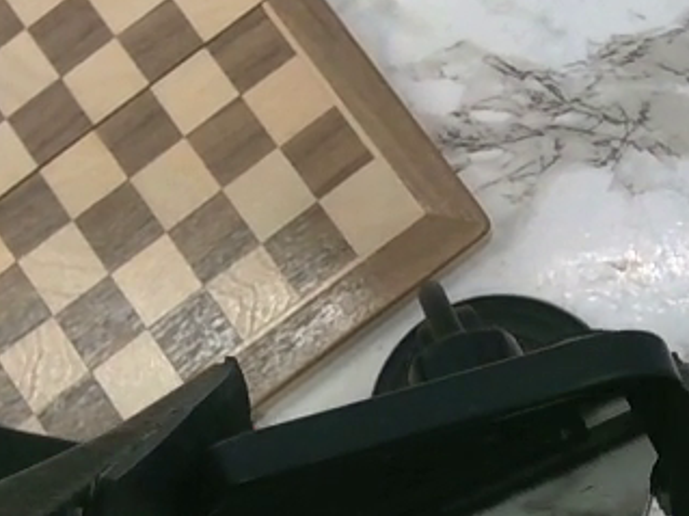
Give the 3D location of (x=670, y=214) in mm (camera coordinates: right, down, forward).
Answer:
(145, -20, 363)

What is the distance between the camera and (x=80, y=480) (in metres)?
0.10

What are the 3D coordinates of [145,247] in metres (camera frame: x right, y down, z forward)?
(-0.084, -0.005, 0.387)

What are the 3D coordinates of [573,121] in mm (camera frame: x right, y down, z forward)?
(104, -62, 378)

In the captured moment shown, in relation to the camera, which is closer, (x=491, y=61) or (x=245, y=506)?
(x=245, y=506)

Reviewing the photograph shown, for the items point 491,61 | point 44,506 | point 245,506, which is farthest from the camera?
point 491,61

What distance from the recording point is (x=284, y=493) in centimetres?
11.7

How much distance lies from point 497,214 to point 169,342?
153 mm

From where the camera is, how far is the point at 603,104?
376 mm

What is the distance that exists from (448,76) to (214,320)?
0.15 m

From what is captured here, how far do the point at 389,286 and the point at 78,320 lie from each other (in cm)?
13.7

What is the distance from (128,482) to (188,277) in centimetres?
27.9

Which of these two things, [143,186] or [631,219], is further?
[143,186]

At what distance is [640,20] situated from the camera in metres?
0.38

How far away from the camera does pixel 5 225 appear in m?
0.40

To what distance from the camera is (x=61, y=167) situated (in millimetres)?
401

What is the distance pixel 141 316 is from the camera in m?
0.38

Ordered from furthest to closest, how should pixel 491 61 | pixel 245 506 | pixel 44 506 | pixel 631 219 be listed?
pixel 491 61, pixel 631 219, pixel 245 506, pixel 44 506

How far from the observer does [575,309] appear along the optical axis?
36.7 cm

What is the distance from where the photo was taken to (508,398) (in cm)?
11.7

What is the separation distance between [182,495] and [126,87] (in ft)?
1.00

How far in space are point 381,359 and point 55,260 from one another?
149 millimetres

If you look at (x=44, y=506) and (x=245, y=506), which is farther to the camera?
(x=245, y=506)
